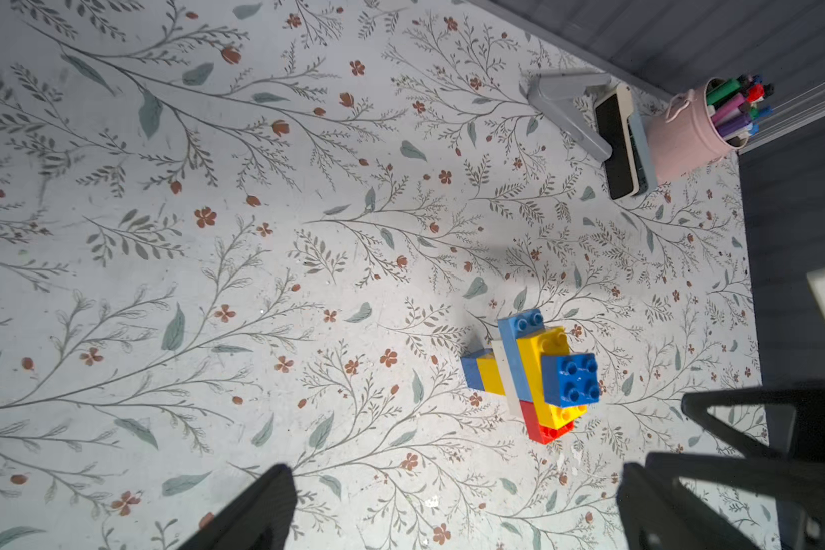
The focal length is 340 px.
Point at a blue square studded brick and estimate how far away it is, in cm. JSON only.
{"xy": [569, 371], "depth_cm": 22.4}
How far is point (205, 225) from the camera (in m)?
0.288
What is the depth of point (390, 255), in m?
0.349
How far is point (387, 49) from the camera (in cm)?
38.1
